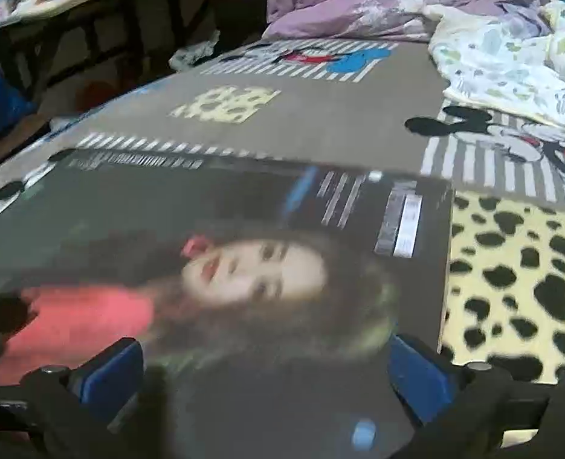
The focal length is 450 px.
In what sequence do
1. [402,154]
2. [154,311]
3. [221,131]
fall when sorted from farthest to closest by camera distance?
[221,131] → [402,154] → [154,311]

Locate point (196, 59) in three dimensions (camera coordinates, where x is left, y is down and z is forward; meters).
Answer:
(0.322, -0.646, 1.600)

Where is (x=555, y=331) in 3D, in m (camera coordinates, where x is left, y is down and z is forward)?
(-0.196, 0.072, 0.274)

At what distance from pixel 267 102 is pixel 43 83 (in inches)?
33.87

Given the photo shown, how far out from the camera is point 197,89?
2.522 feet

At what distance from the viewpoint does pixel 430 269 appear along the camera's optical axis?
0.18 meters

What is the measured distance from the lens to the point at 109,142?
61.5 cm

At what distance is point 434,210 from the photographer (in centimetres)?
22.2

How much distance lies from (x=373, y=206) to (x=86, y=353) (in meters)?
0.15

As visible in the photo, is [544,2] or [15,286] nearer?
[15,286]

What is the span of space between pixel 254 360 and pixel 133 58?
6.741 ft

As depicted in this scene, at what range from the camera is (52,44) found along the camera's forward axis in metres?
1.04

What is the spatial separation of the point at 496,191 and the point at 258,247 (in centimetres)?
33.0

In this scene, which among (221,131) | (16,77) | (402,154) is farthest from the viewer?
(16,77)

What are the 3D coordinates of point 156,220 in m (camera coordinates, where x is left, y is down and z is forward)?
(0.063, -0.005, 0.218)

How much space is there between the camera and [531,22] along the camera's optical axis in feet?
2.70

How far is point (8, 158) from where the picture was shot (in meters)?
0.99

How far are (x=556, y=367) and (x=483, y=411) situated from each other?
9.47 inches

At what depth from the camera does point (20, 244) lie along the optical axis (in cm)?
23.0

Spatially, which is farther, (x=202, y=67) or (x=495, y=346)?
(x=202, y=67)

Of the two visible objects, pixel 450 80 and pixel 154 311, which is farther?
pixel 450 80

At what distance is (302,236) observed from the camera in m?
0.20

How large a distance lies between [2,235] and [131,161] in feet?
0.34
